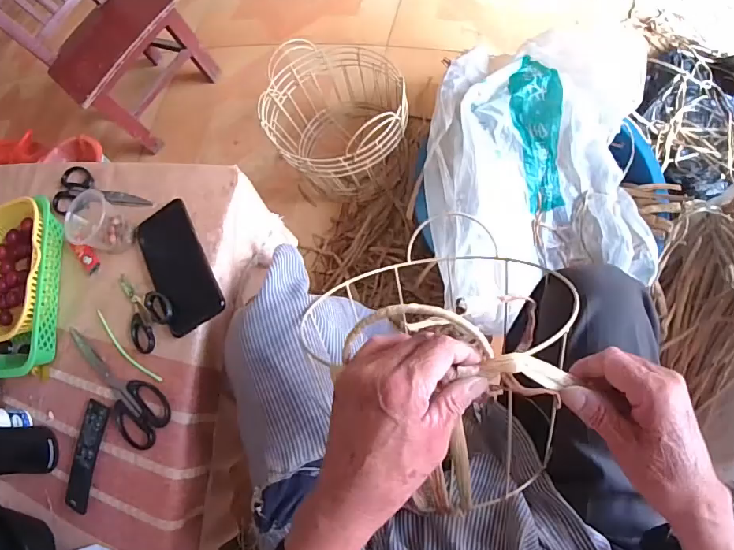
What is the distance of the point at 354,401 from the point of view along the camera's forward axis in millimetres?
303

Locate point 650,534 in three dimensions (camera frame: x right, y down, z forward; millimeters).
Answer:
(245, 218, 319)

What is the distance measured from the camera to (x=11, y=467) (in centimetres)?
50.8

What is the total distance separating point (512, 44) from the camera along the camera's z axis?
1.037 m

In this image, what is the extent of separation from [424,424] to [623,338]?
226mm

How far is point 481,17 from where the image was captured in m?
1.082

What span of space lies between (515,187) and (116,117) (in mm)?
889

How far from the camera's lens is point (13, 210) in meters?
0.557

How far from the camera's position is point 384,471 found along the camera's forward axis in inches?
10.98

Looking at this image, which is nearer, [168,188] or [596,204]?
[168,188]

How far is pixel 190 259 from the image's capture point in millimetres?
690

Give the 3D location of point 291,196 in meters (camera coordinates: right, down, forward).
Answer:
(-0.166, -0.174, 1.048)

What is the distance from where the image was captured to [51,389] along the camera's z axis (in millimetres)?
538

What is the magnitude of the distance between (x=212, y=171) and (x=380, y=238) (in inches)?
16.53

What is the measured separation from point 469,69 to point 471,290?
0.423 m

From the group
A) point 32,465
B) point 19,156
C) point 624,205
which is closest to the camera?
point 32,465

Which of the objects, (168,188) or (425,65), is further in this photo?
(425,65)

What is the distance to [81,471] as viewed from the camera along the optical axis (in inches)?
18.98

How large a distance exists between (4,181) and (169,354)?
49.5cm

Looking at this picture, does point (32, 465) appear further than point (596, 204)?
No

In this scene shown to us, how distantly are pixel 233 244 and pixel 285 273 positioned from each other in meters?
0.087

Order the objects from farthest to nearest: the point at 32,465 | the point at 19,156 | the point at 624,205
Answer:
the point at 19,156 > the point at 624,205 > the point at 32,465

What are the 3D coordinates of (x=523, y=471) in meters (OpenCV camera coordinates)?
(0.165, 0.205, 0.459)
